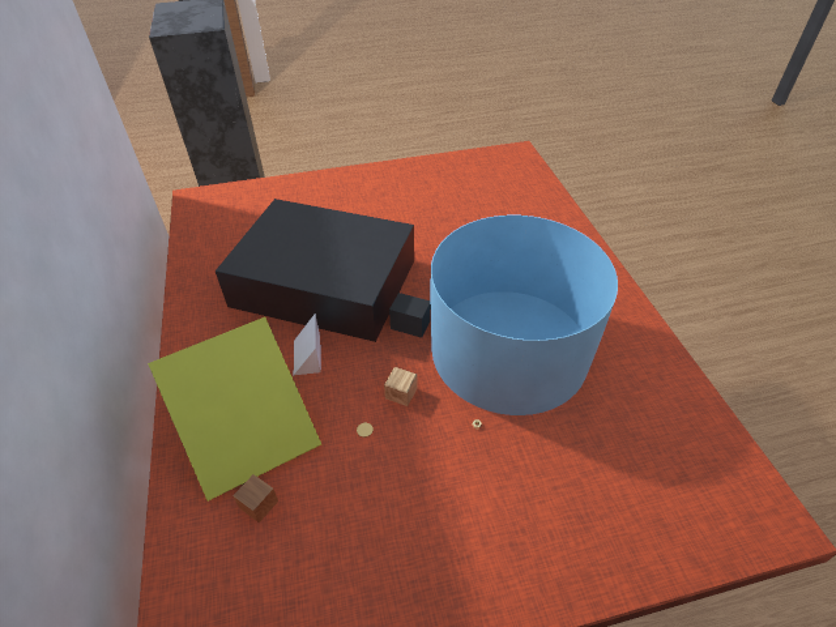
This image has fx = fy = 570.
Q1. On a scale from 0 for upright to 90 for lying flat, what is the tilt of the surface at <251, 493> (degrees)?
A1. 90

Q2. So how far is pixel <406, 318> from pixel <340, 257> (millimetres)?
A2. 130

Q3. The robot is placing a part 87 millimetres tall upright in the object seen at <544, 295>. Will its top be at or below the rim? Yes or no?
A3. yes

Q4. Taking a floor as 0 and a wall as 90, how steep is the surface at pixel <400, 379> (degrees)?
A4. 0

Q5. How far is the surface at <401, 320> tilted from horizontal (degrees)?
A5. 89

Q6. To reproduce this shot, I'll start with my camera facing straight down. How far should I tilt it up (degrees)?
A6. 44

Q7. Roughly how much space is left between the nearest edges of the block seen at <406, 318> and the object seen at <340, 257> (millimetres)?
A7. 11

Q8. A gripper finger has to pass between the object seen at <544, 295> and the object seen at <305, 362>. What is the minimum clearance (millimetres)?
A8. 150

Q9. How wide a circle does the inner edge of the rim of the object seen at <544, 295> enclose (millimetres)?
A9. 218

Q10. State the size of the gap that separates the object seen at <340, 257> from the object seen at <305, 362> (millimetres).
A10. 15

